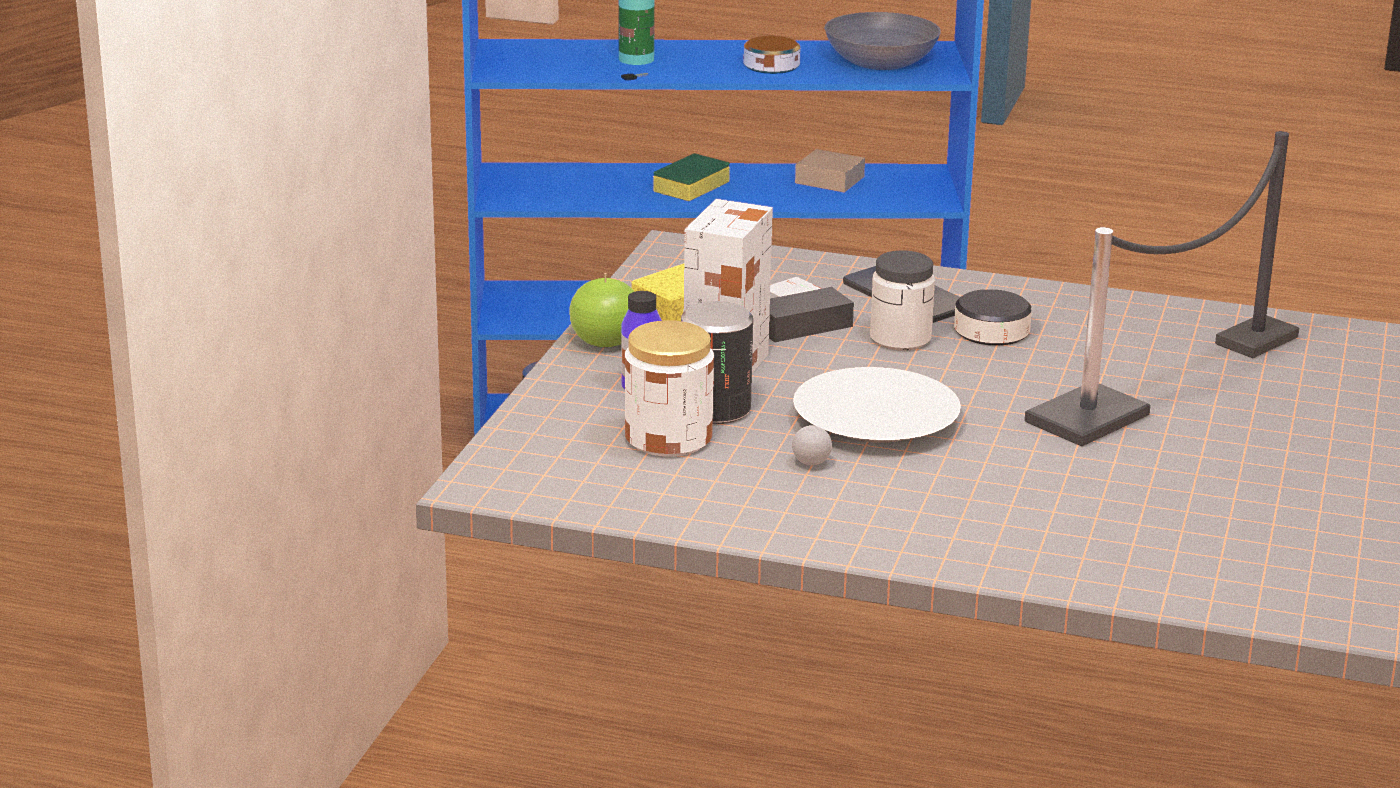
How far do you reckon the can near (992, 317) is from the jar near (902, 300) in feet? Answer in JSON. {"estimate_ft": 0.4}
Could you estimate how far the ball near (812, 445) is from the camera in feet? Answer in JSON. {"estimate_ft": 8.0}
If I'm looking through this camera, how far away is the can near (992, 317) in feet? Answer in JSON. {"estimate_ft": 9.0}
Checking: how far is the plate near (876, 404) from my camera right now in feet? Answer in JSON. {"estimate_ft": 8.5}
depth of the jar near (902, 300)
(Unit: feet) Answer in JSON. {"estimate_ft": 8.8}
